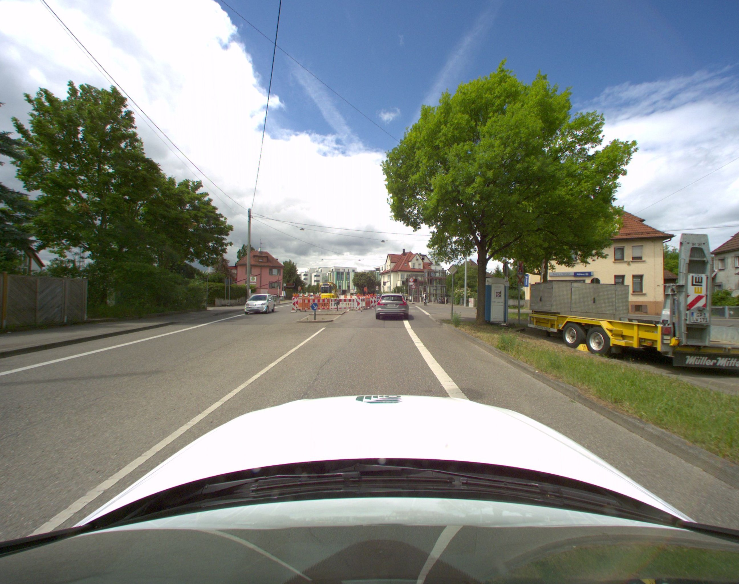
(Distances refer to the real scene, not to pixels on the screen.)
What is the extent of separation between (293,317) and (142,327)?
721 centimetres

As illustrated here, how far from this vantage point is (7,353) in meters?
6.81

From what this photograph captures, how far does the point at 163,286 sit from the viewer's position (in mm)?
16247

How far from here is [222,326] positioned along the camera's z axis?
1310cm

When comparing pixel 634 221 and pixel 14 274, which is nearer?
pixel 14 274

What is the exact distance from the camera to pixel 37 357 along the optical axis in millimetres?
6860

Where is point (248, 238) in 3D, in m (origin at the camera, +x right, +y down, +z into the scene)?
(-15.67, -6.35, 34.26)

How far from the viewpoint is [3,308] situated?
926 cm

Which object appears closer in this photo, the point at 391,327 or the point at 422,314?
the point at 391,327

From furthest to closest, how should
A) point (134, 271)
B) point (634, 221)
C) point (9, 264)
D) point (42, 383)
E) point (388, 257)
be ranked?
1. point (388, 257)
2. point (634, 221)
3. point (134, 271)
4. point (9, 264)
5. point (42, 383)

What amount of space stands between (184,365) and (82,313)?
10.5m

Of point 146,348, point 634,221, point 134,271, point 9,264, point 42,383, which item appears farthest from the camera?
point 634,221

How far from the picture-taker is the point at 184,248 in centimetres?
1888

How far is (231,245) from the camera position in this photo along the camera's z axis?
22.2 m

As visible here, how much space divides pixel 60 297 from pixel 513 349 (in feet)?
53.8

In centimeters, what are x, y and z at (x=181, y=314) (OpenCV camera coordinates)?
(-1301, 159, 1866)

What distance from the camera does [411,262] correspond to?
72.5 m

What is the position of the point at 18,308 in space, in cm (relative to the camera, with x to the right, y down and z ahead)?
(-1248, 62, 970)

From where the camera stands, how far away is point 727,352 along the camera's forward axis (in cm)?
567

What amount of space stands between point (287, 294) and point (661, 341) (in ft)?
199

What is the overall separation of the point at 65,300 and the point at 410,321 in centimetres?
1479

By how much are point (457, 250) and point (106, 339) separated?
15.8 metres

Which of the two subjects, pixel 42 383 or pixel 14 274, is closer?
pixel 42 383
